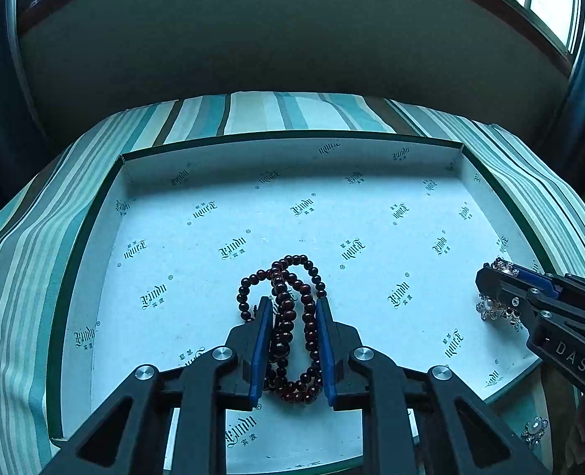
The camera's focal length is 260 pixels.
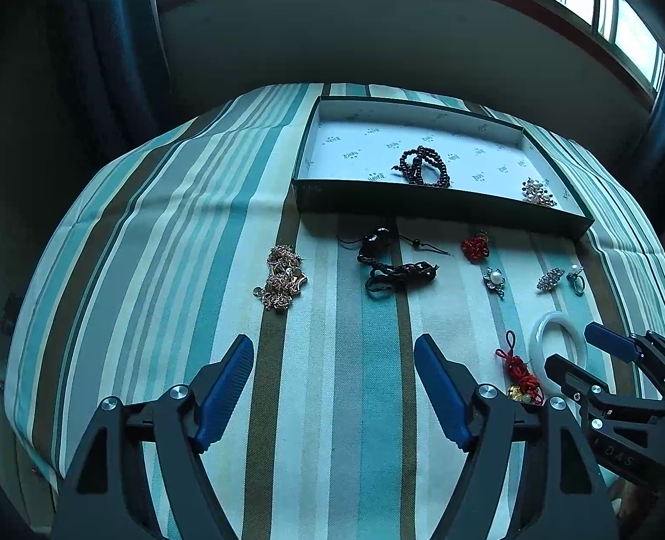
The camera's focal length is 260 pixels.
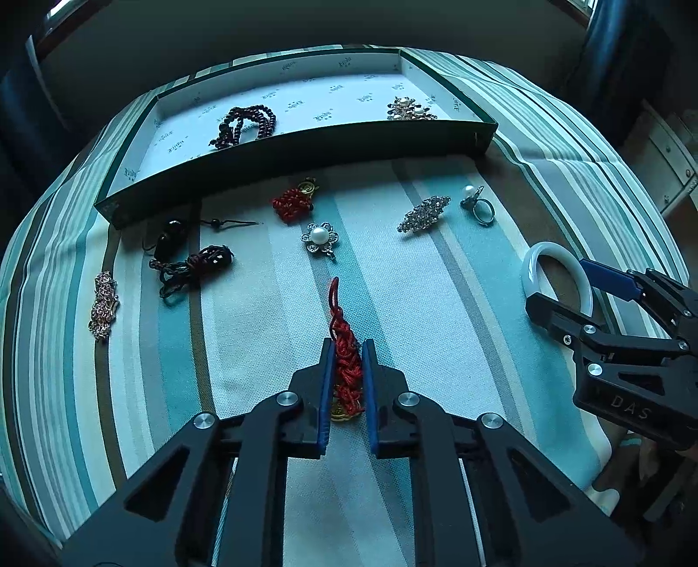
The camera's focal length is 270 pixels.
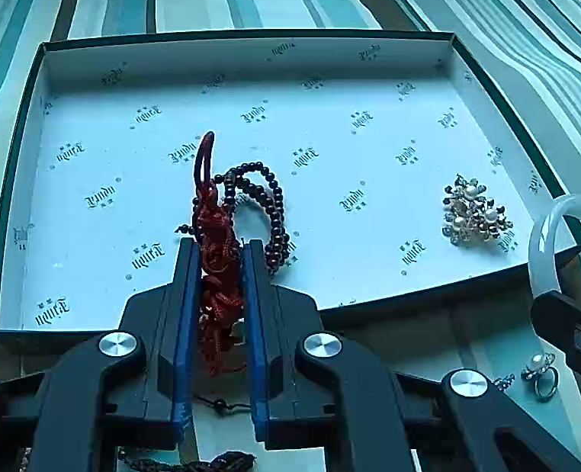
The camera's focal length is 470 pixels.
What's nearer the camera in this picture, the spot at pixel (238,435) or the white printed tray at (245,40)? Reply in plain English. Of the spot at pixel (238,435) and the white printed tray at (245,40), the one in front from the camera's view is the spot at pixel (238,435).
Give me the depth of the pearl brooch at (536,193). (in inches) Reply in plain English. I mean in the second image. Relative to the camera, the pearl brooch at (536,193) sits at a depth of 9.0 in.
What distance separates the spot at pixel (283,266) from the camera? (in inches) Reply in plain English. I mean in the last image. The spot at pixel (283,266) sits 10.0 in from the camera.
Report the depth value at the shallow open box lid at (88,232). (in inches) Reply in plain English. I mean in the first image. The distance between the lens and the shallow open box lid at (88,232) is 5.0 in.
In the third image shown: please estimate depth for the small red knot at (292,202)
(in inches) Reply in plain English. Along the camera's viewing axis, the small red knot at (292,202) is 6.1 in out.
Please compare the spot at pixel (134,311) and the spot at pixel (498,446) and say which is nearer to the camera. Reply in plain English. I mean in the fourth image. Of the two, the spot at pixel (134,311) and the spot at pixel (498,446), the one nearest the camera is the spot at pixel (498,446).
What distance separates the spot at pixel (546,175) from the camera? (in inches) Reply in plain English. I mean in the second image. The spot at pixel (546,175) sits 10.3 in from the camera.
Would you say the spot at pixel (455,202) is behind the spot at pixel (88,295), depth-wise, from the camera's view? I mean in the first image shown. yes
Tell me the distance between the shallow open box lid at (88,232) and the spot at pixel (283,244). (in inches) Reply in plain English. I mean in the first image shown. A string stretched from the shallow open box lid at (88,232) to the spot at pixel (283,244) would measure 5.2 in.
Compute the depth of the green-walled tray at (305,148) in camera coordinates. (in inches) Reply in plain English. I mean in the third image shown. Looking through the camera, the green-walled tray at (305,148) is about 6.3 in away.
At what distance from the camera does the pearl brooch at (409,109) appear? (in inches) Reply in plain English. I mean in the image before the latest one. The scene depth at the pearl brooch at (409,109) is 7.9 in.
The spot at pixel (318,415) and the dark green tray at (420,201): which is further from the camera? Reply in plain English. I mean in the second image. Of the two, the spot at pixel (318,415) and the dark green tray at (420,201), the farther is the dark green tray at (420,201).
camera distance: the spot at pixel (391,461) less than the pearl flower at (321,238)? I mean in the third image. yes
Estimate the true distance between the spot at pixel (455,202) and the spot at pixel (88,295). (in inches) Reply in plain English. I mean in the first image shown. The 3D distance between the spot at pixel (455,202) and the spot at pixel (88,295) comes to 11.8 in.
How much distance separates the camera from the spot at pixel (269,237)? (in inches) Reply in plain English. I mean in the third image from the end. From where the picture was taken, the spot at pixel (269,237) is about 8.3 in away.
